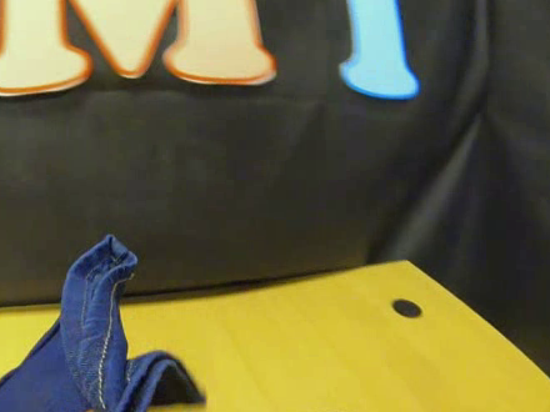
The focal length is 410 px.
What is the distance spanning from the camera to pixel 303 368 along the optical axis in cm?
43.7

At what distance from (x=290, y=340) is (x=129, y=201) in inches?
11.02

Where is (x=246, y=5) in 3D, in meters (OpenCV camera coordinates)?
(-0.010, -0.281, 0.444)

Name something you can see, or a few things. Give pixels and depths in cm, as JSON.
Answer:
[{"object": "worktop", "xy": [451, 387], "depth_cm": 44.1}, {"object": "jeans", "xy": [103, 348], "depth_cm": 13.7}]

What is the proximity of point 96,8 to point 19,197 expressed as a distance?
0.856 ft

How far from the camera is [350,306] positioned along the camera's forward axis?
0.57 m

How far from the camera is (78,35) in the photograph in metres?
0.35

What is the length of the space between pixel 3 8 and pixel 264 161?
1.228 feet

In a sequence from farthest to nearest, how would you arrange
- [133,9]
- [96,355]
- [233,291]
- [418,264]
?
[418,264] > [233,291] > [133,9] > [96,355]

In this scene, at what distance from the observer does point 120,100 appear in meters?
0.40

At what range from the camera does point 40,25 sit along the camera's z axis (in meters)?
0.33

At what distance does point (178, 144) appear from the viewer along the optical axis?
45.5 cm

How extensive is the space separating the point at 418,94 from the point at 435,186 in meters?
0.20

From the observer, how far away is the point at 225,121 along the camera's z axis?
1.565 ft

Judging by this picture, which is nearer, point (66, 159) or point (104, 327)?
point (104, 327)

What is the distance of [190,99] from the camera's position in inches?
17.47

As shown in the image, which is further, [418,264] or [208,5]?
[418,264]

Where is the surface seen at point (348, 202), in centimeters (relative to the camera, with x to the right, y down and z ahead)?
(11.6, -0.8, 62.3)
